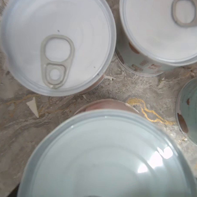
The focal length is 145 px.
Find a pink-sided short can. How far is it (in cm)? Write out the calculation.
Position in the image: (106, 159)
Edges: (32, 152), (181, 152)
Apparent size = 181 - 32 = 149 px
True size ≈ 6.2 cm
Distance = focal length * true size / apparent size = 145 * 6.2 / 149 = 6.0 cm
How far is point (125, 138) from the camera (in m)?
0.061
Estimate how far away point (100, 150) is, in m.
0.060
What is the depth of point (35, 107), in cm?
15.0
